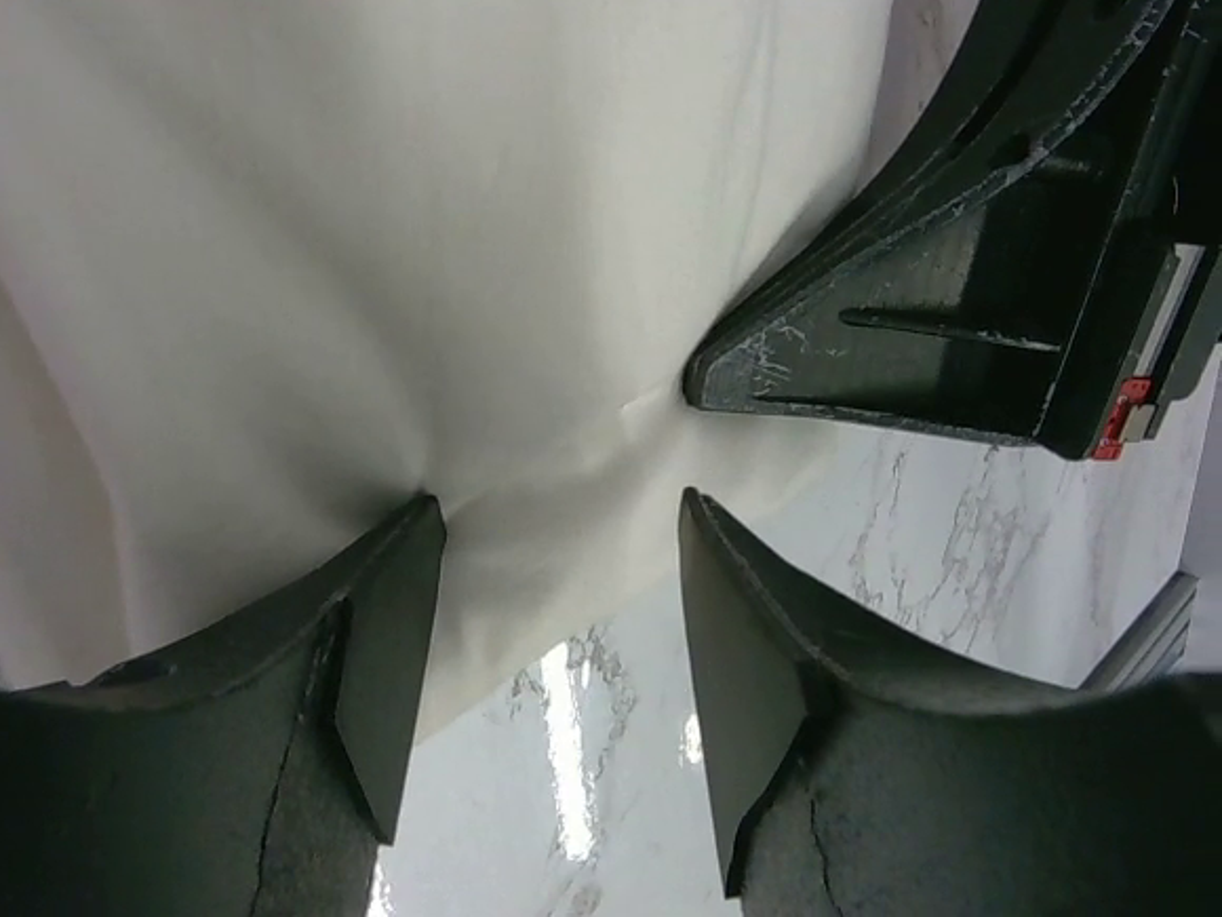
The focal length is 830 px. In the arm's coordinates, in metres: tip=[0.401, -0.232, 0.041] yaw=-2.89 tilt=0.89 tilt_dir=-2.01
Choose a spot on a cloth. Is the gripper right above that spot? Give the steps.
Cloth: pixel (291, 216)
Where the gripper would land: (467, 480)
Error right in the image ≈ -0.035 m
Error up in the image ≈ 0.053 m
Image right, in the arm's axes = (cos(yaw), sin(yaw)) = (cos(-2.89), sin(-2.89)) = (-0.969, -0.249)
Image up, in the arm's axes = (-sin(yaw), cos(yaw)) = (0.249, -0.969)
Move = error right · image right + error up · image up = -0.035 · (-0.969, -0.249) + 0.053 · (0.249, -0.969) = (0.047, -0.043) m
New position = tip + move = (0.401, -0.232) + (0.047, -0.043) = (0.448, -0.275) m
Length of the move = √(0.047² + (-0.043)²) = 0.064 m
Lined up (within 0.02 m)? 0.064 ≥ 0.02, so no
